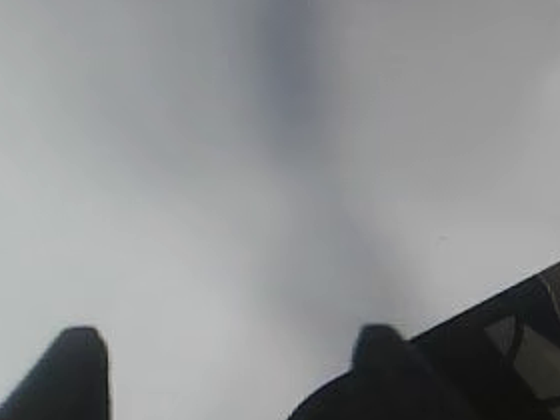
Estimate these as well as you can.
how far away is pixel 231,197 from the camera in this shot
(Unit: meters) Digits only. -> 0.414
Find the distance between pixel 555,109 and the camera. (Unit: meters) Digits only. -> 0.445
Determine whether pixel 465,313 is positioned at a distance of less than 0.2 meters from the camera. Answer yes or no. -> no
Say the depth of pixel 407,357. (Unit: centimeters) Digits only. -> 11.3
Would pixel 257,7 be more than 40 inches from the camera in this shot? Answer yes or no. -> no
